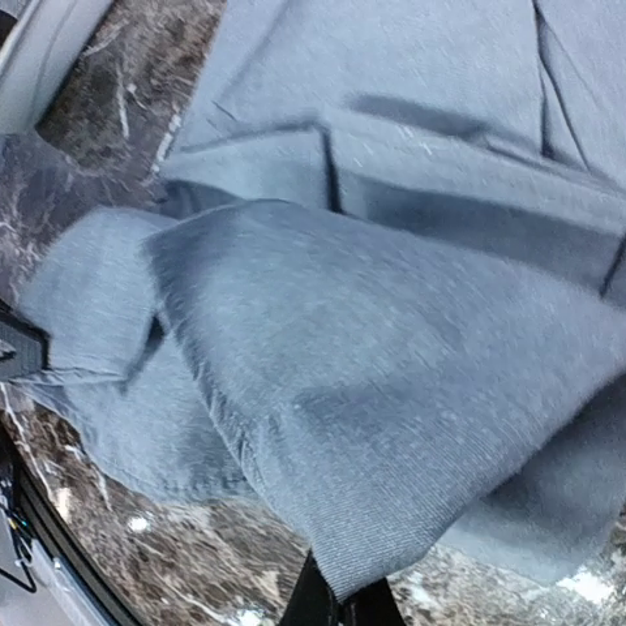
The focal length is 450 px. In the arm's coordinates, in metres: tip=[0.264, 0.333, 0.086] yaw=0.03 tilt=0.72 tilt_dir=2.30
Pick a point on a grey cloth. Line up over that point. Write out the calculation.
Grey cloth: at (391, 329)
Spot straight below the gripper: (437, 469)
Gap right in the image ≈ 0.008 m, after correcting for the viewing angle (in raw pixels, the point is left of the landing spot)
Gap up in the image ≈ 0.049 m
Image right, in the arm's axes = (cos(yaw), sin(yaw)) = (cos(0.03), sin(0.03)) = (1.000, 0.030)
Image up, in the arm's axes = (-sin(yaw), cos(yaw)) = (-0.030, 1.000)
Move = gap right · image right + gap up · image up = 0.008 · (1.000, 0.030) + 0.049 · (-0.030, 1.000) = (0.007, 0.049) m
Goal = tip + move = (0.264, 0.333) + (0.007, 0.049) = (0.271, 0.382) m
Distance to move = √(0.007² + 0.049²) = 0.049 m
Lined up already (within 0.02 m)? 0.049 ≥ 0.02, so no
